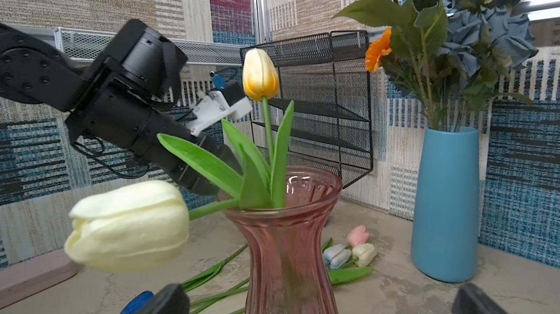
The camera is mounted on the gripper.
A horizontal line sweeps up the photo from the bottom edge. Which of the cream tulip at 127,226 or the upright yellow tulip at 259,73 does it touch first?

The cream tulip

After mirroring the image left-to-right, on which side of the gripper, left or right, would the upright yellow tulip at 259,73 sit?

Right

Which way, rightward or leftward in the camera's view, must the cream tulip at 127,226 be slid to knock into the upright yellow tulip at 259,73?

Rightward

